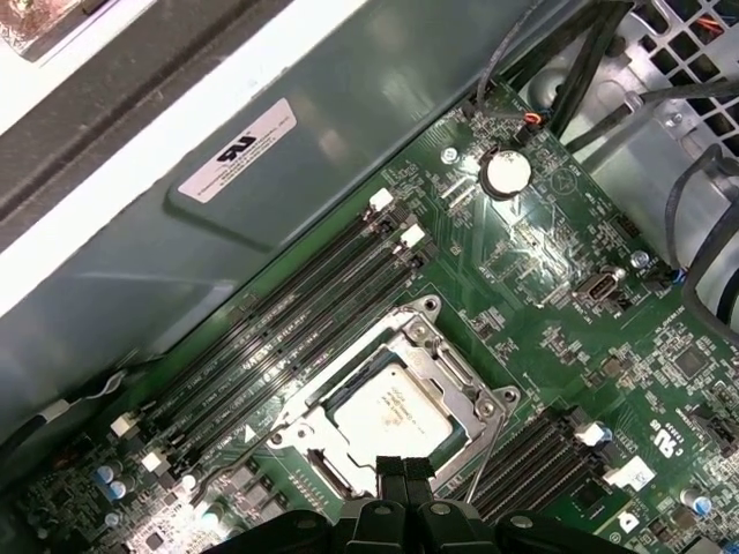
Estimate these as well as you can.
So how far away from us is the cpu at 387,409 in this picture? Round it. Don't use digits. twenty centimetres
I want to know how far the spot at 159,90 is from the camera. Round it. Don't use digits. six centimetres
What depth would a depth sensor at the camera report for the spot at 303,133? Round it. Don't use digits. twelve centimetres
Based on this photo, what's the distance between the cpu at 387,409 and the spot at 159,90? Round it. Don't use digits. seventeen centimetres
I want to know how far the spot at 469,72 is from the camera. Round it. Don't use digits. nineteen centimetres
